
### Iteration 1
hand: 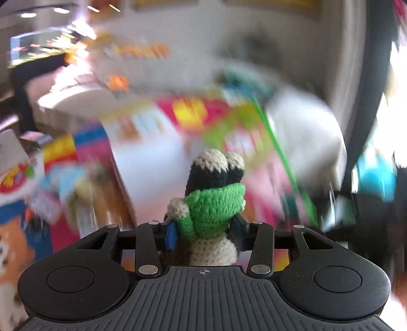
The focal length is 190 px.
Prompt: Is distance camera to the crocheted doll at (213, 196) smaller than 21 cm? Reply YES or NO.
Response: YES

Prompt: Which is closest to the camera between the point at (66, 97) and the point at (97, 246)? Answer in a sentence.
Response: The point at (97, 246) is the nearer one.

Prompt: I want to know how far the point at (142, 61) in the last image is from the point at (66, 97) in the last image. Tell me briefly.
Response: About 70.1 cm.


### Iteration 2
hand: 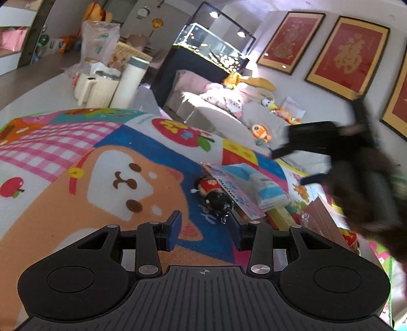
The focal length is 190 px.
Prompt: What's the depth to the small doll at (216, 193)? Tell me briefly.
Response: Looks like 23.4 cm.

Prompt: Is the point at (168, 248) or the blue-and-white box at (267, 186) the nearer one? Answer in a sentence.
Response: The point at (168, 248) sits closer.

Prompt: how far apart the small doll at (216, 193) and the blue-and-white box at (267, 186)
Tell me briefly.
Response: Just about 10.3 cm.

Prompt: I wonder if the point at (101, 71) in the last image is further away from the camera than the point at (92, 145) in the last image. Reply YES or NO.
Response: YES

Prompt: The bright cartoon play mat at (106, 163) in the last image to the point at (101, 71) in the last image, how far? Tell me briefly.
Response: Around 47.8 cm.

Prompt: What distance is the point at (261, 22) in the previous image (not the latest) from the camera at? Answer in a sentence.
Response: I'd say 98.3 cm.

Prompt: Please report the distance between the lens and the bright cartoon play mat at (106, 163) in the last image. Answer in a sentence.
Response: The bright cartoon play mat at (106, 163) in the last image sits about 19.6 cm away.

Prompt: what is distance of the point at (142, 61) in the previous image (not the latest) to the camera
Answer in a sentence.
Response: The point at (142, 61) in the previous image (not the latest) sits about 128.1 cm away.

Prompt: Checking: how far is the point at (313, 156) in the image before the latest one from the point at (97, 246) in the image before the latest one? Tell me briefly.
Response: Close to 54.6 cm.

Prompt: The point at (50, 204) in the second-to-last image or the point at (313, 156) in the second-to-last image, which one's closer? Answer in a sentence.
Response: The nearer one is the point at (50, 204) in the second-to-last image.

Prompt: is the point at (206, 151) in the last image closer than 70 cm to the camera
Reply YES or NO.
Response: YES

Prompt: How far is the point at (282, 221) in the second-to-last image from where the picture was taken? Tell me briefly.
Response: About 31.6 cm from the camera.

